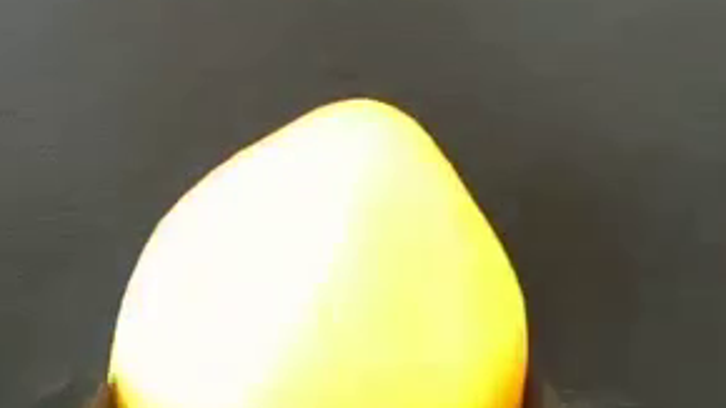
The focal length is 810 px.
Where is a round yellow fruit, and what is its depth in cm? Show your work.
Pixel: (319, 361)
Opposite edges: (116, 392), (522, 386)
Size in pixels = √((522 - 116)² + (392 - 386)²) = 406 px
True size ≈ 4.9 cm
Depth = focal length × true size / size in pixels = 810 × 4.9 / 406 = 9.8 cm
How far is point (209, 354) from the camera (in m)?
0.093
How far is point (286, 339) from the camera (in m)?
0.090
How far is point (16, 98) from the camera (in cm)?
14.8
